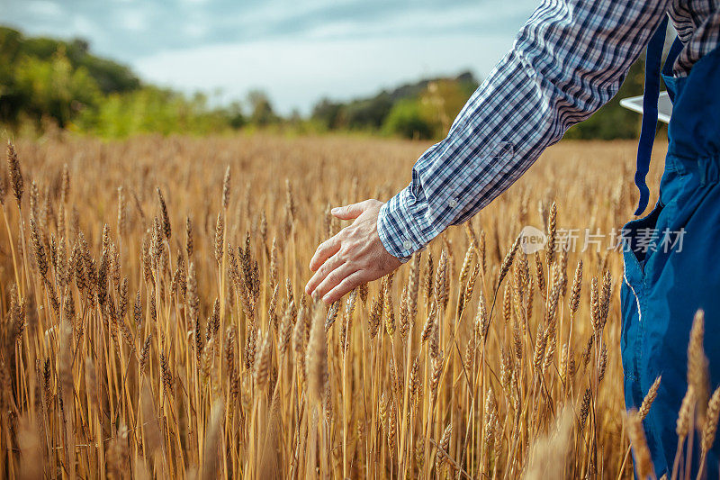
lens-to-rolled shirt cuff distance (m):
0.870
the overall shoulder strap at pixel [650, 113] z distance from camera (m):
0.889
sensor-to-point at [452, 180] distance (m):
0.868
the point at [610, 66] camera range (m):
0.781
